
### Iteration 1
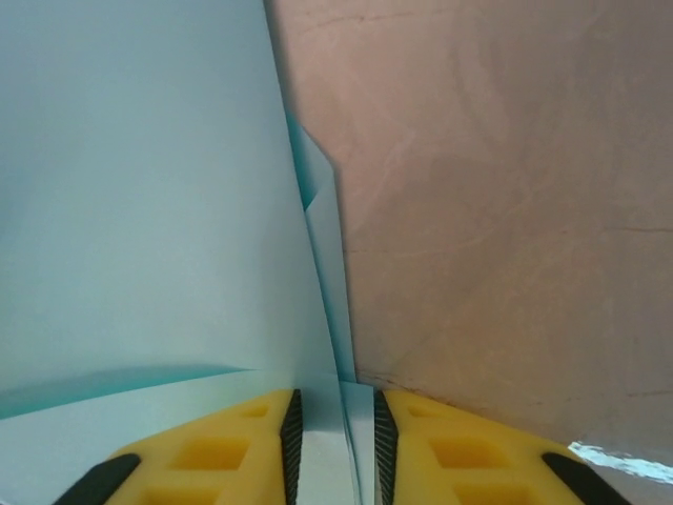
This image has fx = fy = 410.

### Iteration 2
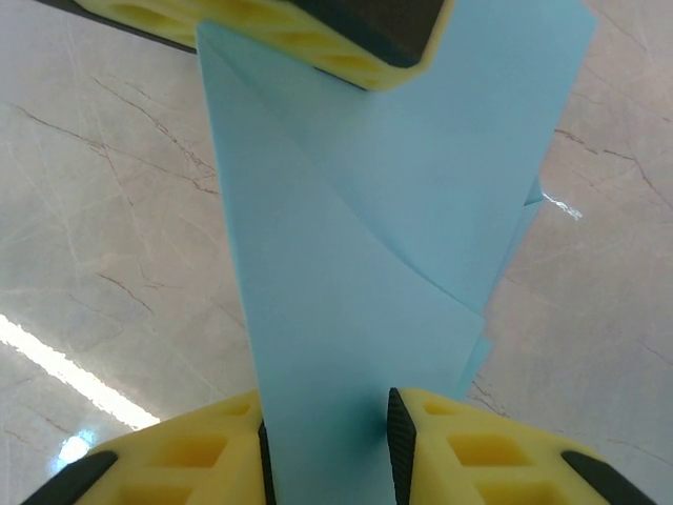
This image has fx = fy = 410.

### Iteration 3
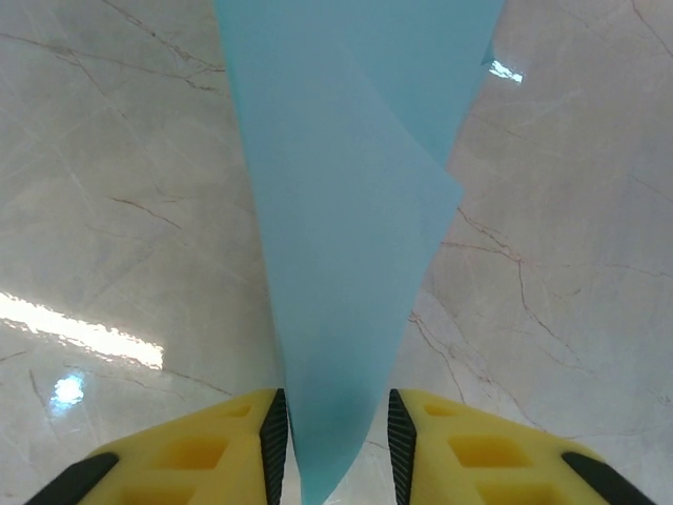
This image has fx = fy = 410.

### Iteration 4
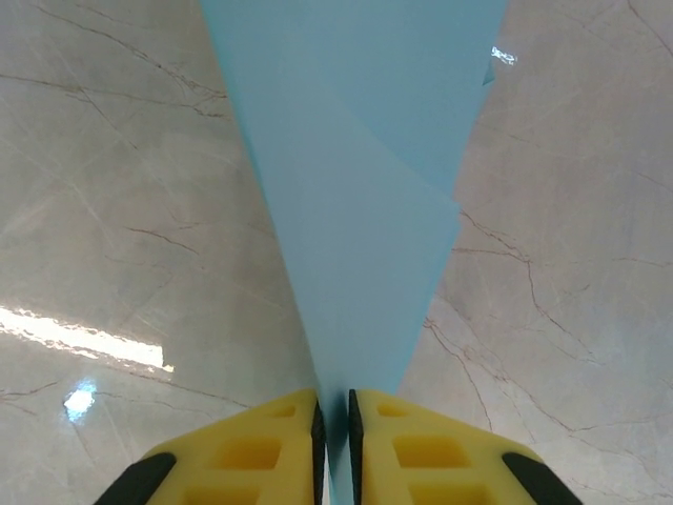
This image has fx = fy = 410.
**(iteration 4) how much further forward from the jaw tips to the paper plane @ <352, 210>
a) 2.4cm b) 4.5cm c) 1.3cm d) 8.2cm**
b)

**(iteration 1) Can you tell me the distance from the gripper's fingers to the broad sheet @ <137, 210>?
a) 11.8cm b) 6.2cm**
b)

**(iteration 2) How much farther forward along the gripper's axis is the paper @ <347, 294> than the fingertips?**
2.9cm

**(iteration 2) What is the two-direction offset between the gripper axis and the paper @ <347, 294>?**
0.3cm right, then 1.2cm up

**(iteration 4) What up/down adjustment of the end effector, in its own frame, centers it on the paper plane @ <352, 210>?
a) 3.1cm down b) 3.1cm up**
b)

